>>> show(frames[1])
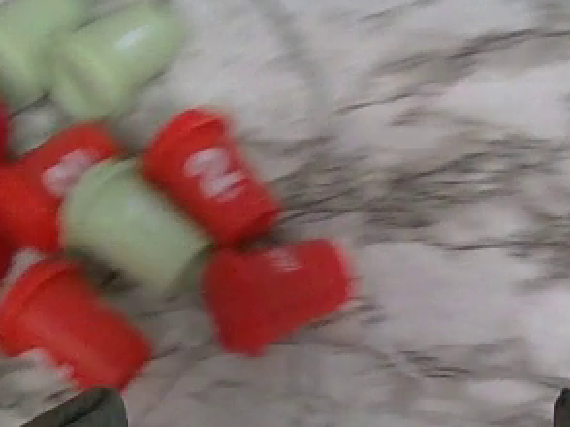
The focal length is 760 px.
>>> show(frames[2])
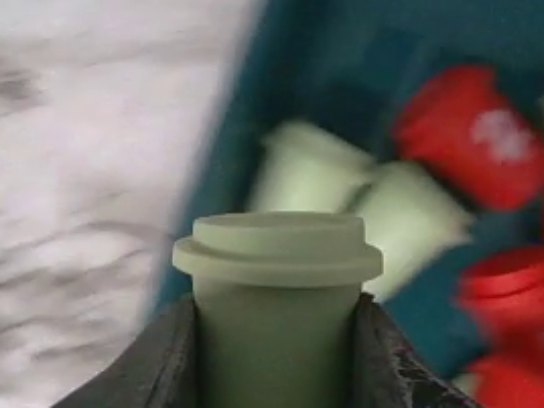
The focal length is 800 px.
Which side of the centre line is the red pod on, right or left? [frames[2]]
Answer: right
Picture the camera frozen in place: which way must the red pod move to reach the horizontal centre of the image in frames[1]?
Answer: right
